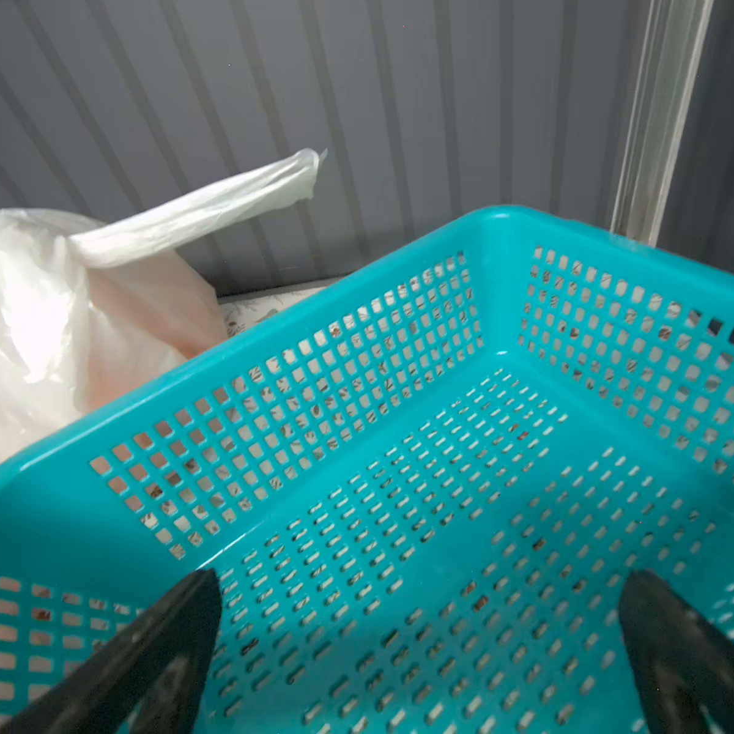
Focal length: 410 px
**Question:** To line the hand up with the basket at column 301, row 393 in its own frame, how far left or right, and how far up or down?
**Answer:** To line the gripper up with the basket at column 301, row 393 in its own frame, it should move 0.077 m left and 0.041 m down.

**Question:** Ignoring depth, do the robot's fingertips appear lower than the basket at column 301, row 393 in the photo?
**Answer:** Yes.

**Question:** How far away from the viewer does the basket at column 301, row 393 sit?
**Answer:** The basket at column 301, row 393 lies at roughly 0.251 m from the camera.

